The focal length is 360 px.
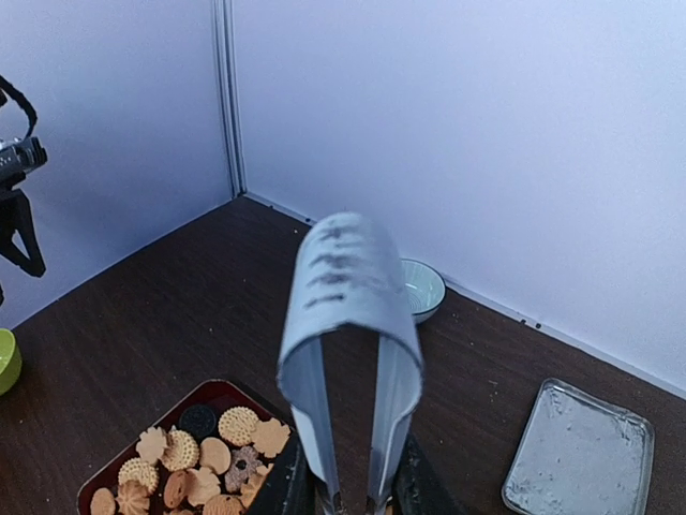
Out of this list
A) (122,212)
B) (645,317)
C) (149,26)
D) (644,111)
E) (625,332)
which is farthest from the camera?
(122,212)

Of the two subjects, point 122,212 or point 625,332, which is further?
point 122,212

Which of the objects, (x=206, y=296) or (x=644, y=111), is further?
(x=206, y=296)

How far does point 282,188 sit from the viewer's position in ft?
2.463

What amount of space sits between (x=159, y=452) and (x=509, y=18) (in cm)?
62.7

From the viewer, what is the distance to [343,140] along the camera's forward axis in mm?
597

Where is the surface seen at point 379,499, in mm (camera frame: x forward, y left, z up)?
(61, -6, -49)

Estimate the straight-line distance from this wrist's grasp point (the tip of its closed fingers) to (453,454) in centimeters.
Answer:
32.1

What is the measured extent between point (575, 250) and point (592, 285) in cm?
6.2

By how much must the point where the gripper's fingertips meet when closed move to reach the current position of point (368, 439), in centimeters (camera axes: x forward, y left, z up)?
(26.9, -2.0, -14.5)

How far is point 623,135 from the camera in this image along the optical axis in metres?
0.330

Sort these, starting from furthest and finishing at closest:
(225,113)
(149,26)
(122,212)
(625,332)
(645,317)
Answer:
(225,113) → (122,212) → (149,26) → (625,332) → (645,317)

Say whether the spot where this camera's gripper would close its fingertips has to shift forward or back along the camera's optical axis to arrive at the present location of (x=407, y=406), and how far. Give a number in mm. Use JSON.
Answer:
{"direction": "back", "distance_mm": 32}

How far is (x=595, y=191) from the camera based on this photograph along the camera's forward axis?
15.11 inches

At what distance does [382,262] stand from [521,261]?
509 millimetres

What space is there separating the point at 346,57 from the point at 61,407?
65.3cm

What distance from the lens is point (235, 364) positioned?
0.436 meters

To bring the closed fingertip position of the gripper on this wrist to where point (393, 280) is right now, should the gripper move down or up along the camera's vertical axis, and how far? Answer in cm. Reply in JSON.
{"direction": "up", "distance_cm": 5.1}

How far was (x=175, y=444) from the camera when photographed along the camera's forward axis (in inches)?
12.48

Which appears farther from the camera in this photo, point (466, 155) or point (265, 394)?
point (466, 155)

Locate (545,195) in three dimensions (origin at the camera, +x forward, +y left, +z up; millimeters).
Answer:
(432, -261, 79)

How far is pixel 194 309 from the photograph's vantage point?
508 mm

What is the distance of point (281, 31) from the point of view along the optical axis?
0.557 m

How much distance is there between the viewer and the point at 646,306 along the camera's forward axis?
1.281 ft

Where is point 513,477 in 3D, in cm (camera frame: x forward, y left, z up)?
(31.1, -17.7, -23.8)

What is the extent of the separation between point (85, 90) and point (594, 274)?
0.849 meters

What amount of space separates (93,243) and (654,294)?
3.077ft
